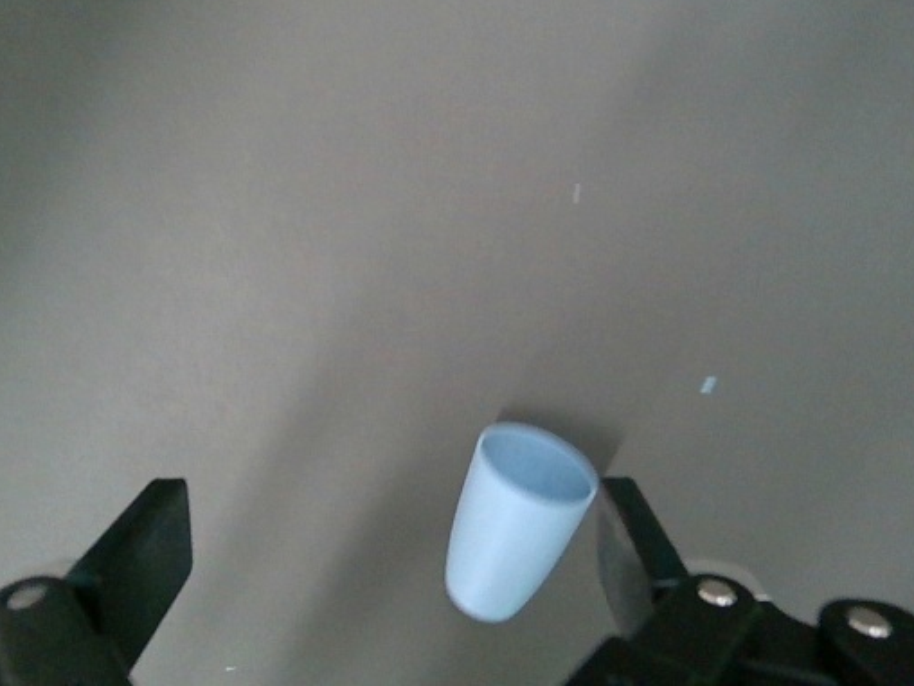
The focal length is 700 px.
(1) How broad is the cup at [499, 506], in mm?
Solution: It measures about 68 mm.
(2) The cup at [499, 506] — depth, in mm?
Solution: Somewhere near 402 mm.
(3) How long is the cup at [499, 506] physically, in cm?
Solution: Estimated 12.3 cm.
